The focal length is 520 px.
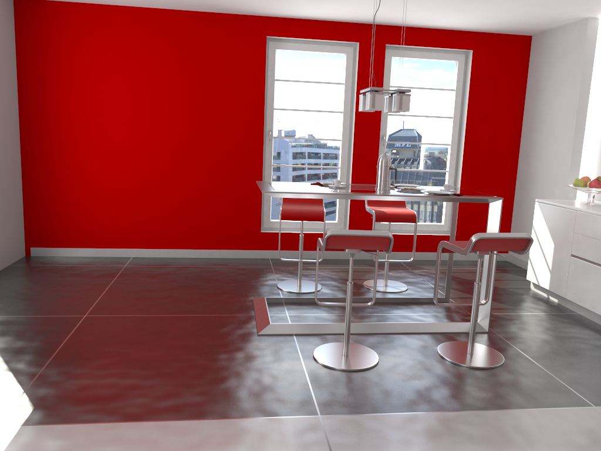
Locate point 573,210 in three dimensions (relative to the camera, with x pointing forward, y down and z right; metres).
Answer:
(4.40, -0.13, 2.30)

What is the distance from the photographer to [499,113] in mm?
5972

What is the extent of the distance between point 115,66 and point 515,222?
478 centimetres

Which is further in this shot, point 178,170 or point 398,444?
point 178,170

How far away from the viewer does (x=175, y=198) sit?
223 inches

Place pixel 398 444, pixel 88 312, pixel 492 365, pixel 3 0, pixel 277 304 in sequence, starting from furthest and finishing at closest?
1. pixel 3 0
2. pixel 277 304
3. pixel 88 312
4. pixel 492 365
5. pixel 398 444

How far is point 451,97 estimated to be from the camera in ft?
19.7

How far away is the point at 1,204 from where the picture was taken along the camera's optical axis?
16.2 feet

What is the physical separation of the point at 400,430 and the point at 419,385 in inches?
20.4

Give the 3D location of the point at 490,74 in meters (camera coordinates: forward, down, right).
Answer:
(5.88, -1.71, 2.15)

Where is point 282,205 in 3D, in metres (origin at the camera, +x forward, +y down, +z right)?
(4.79, -0.19, -0.17)

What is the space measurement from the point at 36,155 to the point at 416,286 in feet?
13.4

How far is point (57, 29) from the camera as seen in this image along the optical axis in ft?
17.1

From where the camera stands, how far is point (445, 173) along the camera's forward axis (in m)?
6.14

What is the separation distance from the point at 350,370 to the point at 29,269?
3.51 m

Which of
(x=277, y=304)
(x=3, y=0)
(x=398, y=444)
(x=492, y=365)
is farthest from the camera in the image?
(x=3, y=0)

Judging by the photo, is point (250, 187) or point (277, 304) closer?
point (277, 304)

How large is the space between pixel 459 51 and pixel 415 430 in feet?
15.4

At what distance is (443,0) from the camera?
4.57 metres

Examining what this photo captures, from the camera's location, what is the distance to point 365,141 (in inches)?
229

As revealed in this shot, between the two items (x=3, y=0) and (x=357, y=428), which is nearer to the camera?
(x=357, y=428)

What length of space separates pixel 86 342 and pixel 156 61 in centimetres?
318

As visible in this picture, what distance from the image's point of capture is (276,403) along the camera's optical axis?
2.69m
